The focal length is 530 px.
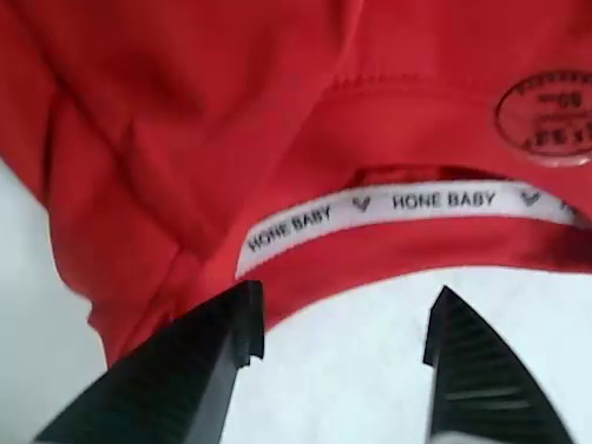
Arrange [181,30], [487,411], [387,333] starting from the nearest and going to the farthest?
[487,411], [181,30], [387,333]

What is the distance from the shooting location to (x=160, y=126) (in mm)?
144

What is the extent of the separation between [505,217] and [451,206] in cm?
1.7

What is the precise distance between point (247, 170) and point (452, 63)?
0.064 m

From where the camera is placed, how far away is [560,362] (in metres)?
0.175

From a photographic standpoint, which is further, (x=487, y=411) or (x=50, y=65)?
(x=50, y=65)

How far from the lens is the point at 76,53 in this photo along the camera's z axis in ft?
0.464

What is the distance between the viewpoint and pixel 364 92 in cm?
14.6

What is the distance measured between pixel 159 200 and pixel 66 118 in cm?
3.4

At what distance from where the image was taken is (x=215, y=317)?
0.118 m

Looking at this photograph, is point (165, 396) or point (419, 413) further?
point (419, 413)

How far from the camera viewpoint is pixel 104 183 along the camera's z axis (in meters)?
0.149

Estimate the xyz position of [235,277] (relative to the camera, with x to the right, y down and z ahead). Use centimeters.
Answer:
(-1.8, 1.6, 15.7)

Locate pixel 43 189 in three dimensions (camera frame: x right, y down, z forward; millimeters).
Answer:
(-71, -9, 151)

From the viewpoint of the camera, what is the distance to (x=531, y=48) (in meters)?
0.149

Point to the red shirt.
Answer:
(201,83)

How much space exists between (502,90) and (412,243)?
50 mm

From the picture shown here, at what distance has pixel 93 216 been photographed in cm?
14.9
